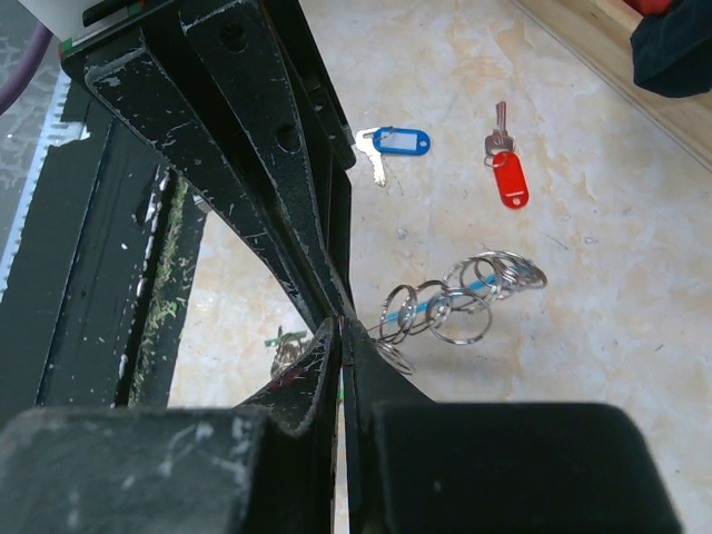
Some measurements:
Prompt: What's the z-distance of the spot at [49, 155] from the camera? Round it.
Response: 38 cm

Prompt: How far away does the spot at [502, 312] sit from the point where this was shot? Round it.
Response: 33 cm

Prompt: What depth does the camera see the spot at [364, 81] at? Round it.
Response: 38 cm

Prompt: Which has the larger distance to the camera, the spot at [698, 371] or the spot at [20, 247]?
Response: the spot at [20, 247]

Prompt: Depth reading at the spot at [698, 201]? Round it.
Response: 34 cm

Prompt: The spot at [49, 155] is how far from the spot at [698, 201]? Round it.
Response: 54 cm

